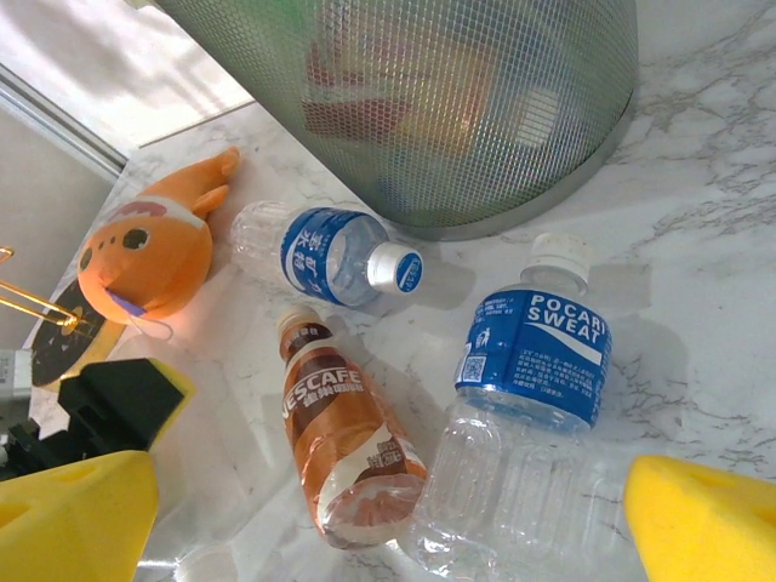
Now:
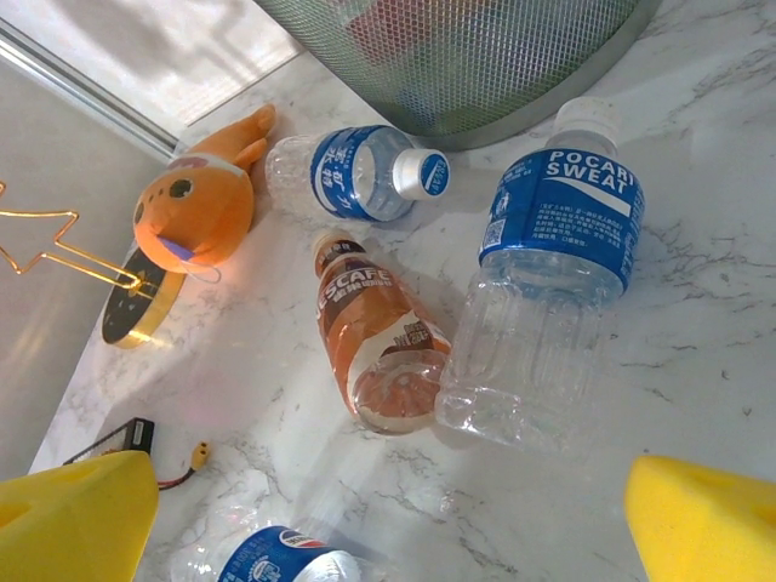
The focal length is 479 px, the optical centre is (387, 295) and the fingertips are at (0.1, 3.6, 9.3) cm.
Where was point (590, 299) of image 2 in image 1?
[563, 446]
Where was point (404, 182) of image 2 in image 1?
[379, 277]
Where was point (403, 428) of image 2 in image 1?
[368, 541]
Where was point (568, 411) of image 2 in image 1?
[541, 565]
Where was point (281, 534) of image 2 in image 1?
out of view
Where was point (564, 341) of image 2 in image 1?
[539, 493]
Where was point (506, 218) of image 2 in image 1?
[486, 356]
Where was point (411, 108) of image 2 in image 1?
[388, 197]
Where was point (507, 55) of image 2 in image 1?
[488, 172]
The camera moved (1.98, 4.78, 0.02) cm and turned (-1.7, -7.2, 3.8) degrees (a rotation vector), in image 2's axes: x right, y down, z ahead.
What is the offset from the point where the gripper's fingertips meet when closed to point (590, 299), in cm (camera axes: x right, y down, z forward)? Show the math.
Same point in image 1: (563, 446)
Lens distortion: small
Without the rotation = (563, 446) rotated by (1.7, 7.2, -3.8) degrees = (643, 424)
Disparity in y = 424 - 299 = 125 px
Pixels from centre = 424 - 295 = 129 px
Depth = (focal length * move down - pixels from centre * move ahead) / disparity = (479 * 4.78 - 129 * 0.02) / 125 = (2289.62 - 2.58) / 125 = 2287.04 / 125 = 18.3 cm
Right of the camera = (x - centre x) * depth / focal length = (590 - 387) * 18.3 / 479 = 7.8 cm
Down from the camera = (y - centre y) * depth / focal length = (299 - 295) * 18.3 / 479 = 0.2 cm
From the fingertips = (right, down, depth) - fingertips = (7.8, 0.2, 18.3) - (0.1, 3.6, 9.3) = (7.7, -3.4, 9.0) cm
Would closing now pinch that exact spot? no
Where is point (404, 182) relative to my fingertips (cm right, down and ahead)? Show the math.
Same point in image 1: (379, 277)
Lens distortion: small
Without the rotation = (379, 277) rotated by (1.7, 7.2, -3.8) degrees = (438, 261)
Disparity in y = 261 - 182 = 79 px
Pixels from centre = 261 - 295 = -34 px
Depth = (focal length * move down - pixels from centre * move ahead) / disparity = (479 * 4.78 - (-34) * 0.02) / 79 = (2289.62 - (-0.68)) / 79 = 2290.3 / 79 = 29.0 cm
Right of the camera = (x - centre x) * depth / focal length = (404 - 387) * 29.0 / 479 = 1.0 cm
Down from the camera = (y - centre y) * depth / focal length = (182 - 295) * 29.0 / 479 = -6.8 cm
From the fingertips = (right, down, depth) - fingertips = (1.0, -6.8, 29.0) - (0.1, 3.6, 9.3) = (0.9, -10.4, 19.7) cm
Would closing now pinch that exact spot? no
